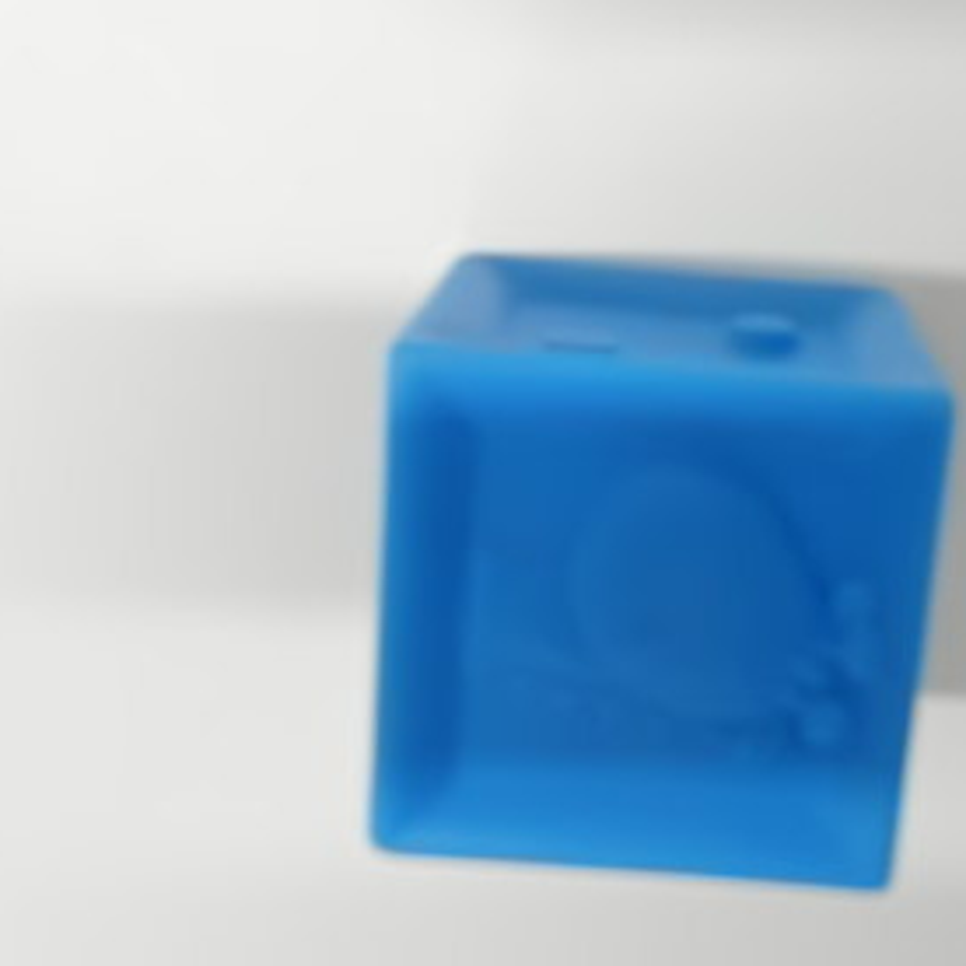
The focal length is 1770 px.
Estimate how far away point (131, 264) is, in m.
0.212
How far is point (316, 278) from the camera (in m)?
0.212
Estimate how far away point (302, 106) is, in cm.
20.7
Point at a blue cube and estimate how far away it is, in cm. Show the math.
Location: (666, 509)
Endpoints: (387, 548), (928, 590)
Span in the image = sqrt((928 - 387)^2 + (590 - 548)^2) = 543 px
Real span ≈ 5.2 cm
Distance from the camera = focal length * real span / span in the image = 1770 * 5.2 / 543 = 17.0 cm
